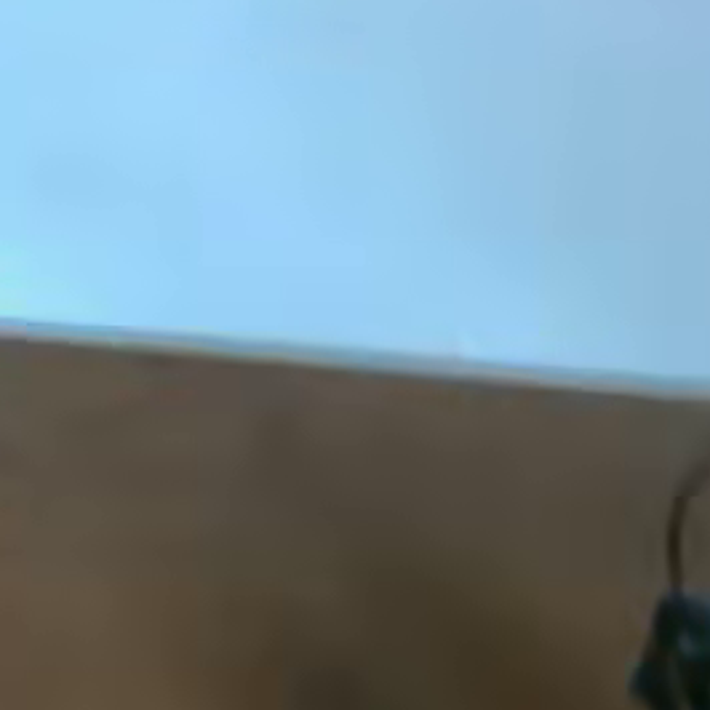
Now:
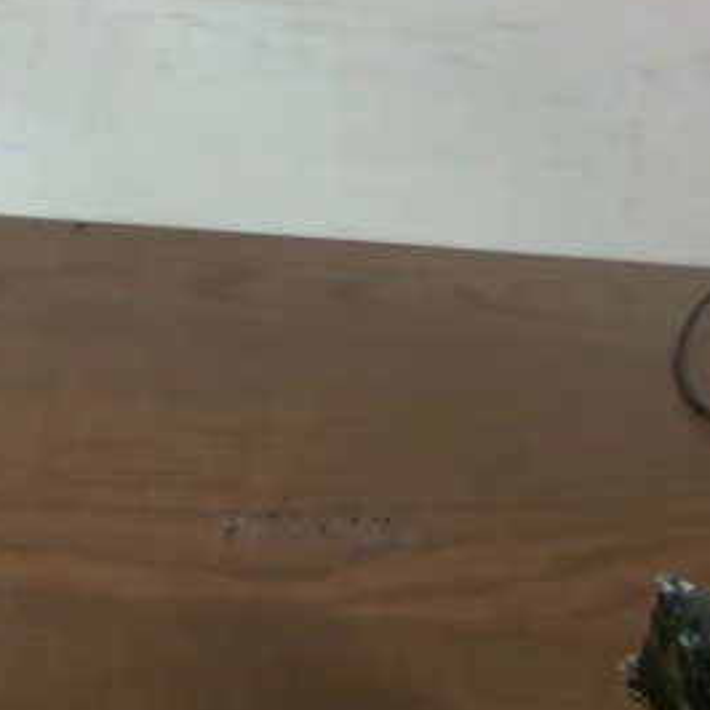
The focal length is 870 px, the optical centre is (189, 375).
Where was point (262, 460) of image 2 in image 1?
[303, 623]
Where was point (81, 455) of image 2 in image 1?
[161, 615]
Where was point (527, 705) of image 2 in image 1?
out of view
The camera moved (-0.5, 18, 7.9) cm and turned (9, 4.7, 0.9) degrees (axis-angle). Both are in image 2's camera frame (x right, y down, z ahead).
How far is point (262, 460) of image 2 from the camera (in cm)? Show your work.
Match in image 1: (303, 623)
Lens distortion: small
Without the rotation = (303, 623) rotated by (-9, -4.7, -0.9) degrees = (241, 775)
Shift in y = 775 - 460 = 315 px
Pixels from centre = 775 - 375 = 400 px
Depth = (focal length * move down - pixels from centre * move ahead) / shift = (870 * 18 - 400 * 7.9) / 315 = (15660 - 3160) / 315 = 12500 / 315 = 39.7 cm
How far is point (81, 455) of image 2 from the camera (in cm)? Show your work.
Match in image 1: (161, 615)
Lens distortion: small
Without the rotation = (161, 615) rotated by (-9, -4.7, -0.9) degrees = (90, 773)
Shift in y = 773 - 455 = 318 px
Pixels from centre = 773 - 375 = 398 px
Depth = (focal length * move down - pixels from centre * move ahead) / shift = (870 * 18 - 398 * 7.9) / 318 = (15660 - 3144.2) / 318 = 12515.8 / 318 = 39.4 cm
